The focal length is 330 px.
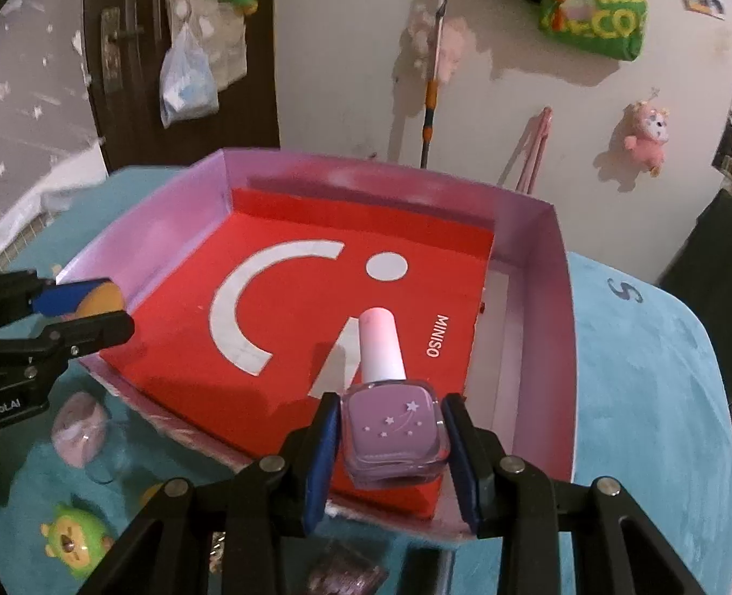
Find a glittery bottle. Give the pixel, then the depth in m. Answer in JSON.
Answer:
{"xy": [344, 581], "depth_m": 0.095}

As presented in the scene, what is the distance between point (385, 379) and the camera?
0.115 meters

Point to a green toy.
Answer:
(74, 538)

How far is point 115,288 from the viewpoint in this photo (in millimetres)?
152

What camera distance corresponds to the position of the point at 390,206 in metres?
0.271

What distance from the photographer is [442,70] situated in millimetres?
829

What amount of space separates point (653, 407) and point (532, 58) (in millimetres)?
1090

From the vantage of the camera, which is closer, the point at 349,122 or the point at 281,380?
the point at 281,380

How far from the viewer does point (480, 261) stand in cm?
25.6

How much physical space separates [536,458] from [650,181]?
127.4 centimetres

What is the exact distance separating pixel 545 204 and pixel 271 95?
4.397ft

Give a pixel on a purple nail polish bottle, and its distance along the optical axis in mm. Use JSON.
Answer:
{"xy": [395, 430], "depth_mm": 99}

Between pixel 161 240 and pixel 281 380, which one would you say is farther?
pixel 161 240

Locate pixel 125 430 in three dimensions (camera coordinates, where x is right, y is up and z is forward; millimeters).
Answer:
(-160, -83, 161)

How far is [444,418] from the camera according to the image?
0.102 meters

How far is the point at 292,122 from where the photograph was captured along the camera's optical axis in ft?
4.174

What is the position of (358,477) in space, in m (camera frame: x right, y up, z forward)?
(-0.003, -0.058, 0.095)

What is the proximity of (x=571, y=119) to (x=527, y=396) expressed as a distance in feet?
3.629

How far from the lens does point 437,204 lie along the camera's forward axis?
0.838ft

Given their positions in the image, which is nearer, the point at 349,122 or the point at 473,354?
the point at 473,354
